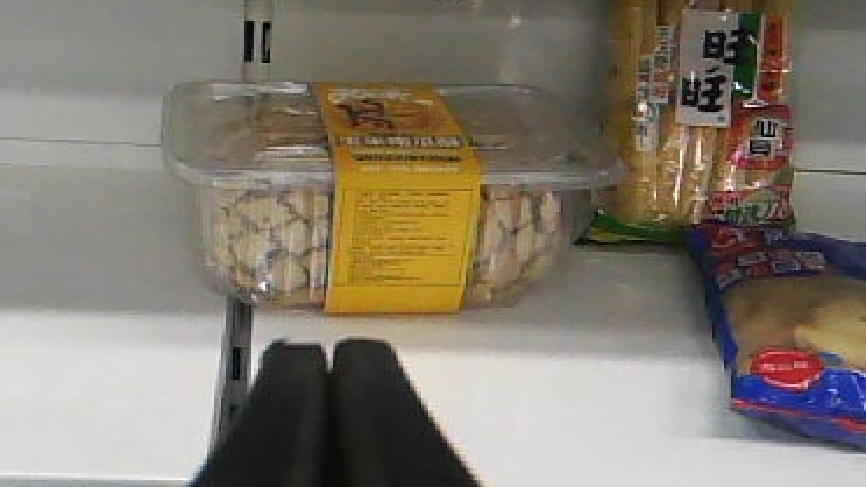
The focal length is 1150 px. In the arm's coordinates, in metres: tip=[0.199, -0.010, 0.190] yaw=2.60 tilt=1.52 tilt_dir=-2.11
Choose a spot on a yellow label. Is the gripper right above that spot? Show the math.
Yellow label: at (408, 175)
Where the gripper would land: below the image
Error right in the image ≈ 0.053 m
Error up in the image ≈ 0.407 m
Image right, in the arm's axes = (cos(yaw), sin(yaw)) = (cos(2.60), sin(2.60)) = (-0.857, 0.516)
Image up, in the arm's axes = (-sin(yaw), cos(yaw)) = (-0.516, -0.857)
Move = error right × image right + error up × image up = 0.053 × (-0.857, 0.516) + 0.407 × (-0.516, -0.857) = (-0.255, -0.321) m
Target = tip + move = (0.199, -0.010) + (-0.255, -0.321) = (-0.056, -0.331) m
Length of the move = √((-0.255)² + (-0.321)²) = 0.410 m
Lined up (within 0.02 m)? 0.410 ≥ 0.02, so no
